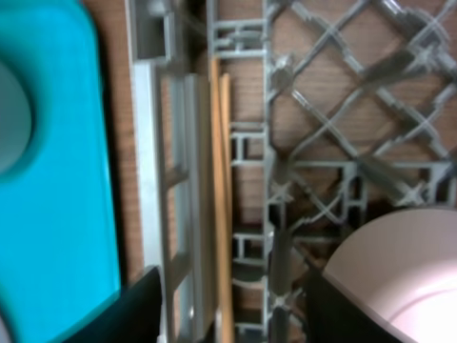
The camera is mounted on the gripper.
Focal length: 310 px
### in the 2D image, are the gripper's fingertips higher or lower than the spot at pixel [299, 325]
In the 2D image, the gripper's fingertips appear higher than the spot at pixel [299, 325].

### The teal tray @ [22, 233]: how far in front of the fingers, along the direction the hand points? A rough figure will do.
0.15 meters in the pointing direction.

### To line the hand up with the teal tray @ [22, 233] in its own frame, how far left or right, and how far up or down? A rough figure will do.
Move the gripper 0.19 meters left and 0.09 meters down.

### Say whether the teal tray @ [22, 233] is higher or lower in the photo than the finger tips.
The teal tray @ [22, 233] is higher in the photo.

